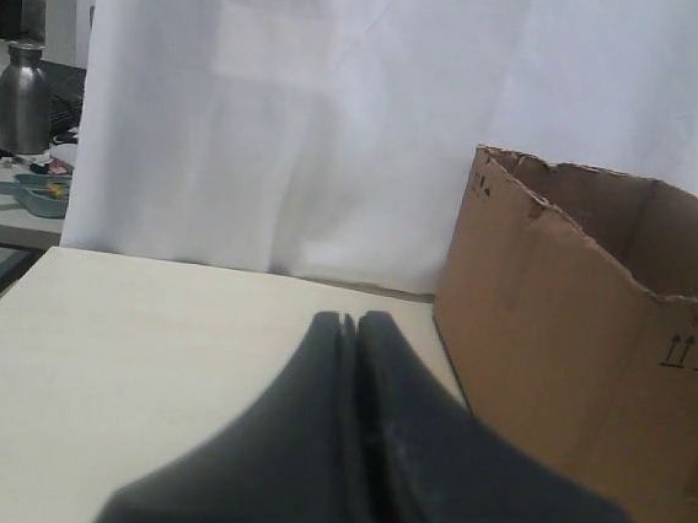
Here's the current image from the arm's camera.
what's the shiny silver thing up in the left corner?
a metal bottle
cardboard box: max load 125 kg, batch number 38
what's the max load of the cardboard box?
The cardboard box has a max load of 125 kg.
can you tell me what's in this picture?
A dark gripper points over a mostly bare pale table, with an open brown box on the right, a white sheet behind, and some clutter at the far left.
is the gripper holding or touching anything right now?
No, the gripper isn't holding or touching anything that can be seen.
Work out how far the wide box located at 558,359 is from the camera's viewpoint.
0.379m or so.
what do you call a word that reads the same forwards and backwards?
A word that reads the same both ways is called a palindrome.
